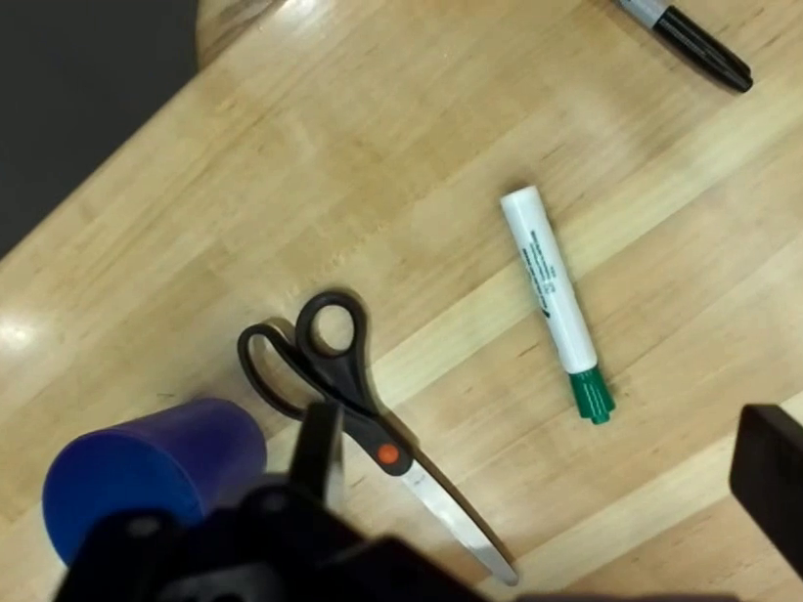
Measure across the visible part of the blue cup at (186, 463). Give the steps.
Real size ≈ 11.2 cm
Opposite edges: (43, 509), (264, 439)
Size in the image = √((264 − 43)² + (509 − 439)²) = 232 px
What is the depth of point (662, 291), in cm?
34.8
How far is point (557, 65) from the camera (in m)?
0.341
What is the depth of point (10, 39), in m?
1.454
